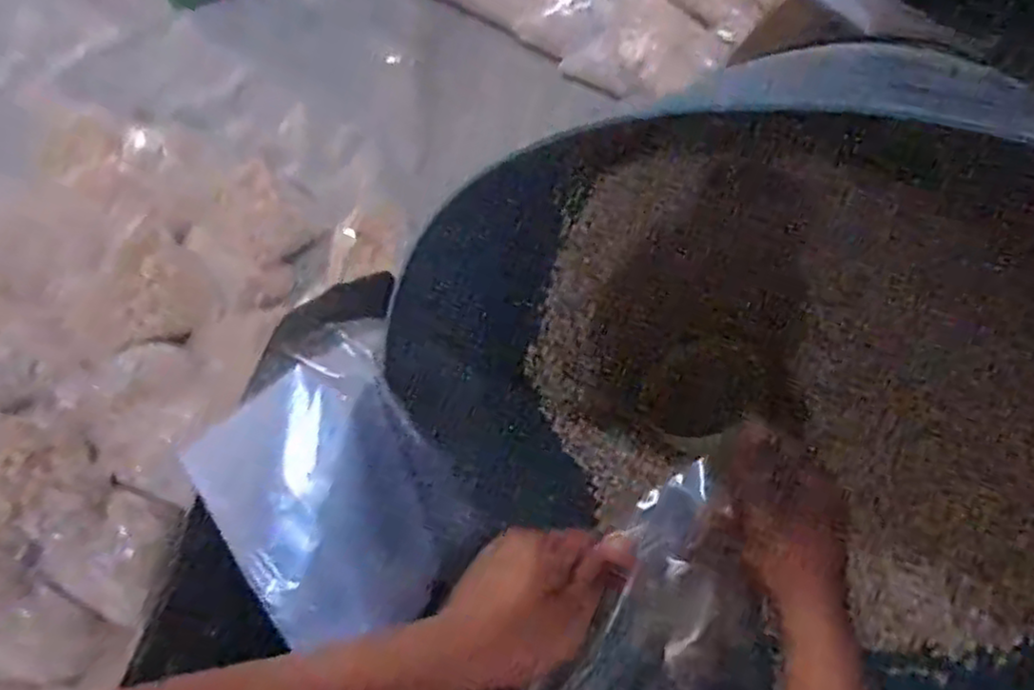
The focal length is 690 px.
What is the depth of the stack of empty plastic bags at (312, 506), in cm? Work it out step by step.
Endpoints: (295, 357), (421, 616)
True size: about 20.5 cm
Size in the image = sqrt((421 - 295)^2 + (616 - 357)^2) = 288 px
Depth = focal length * true size / size in the image = 690 * 20.5 / 288 = 49.1 cm
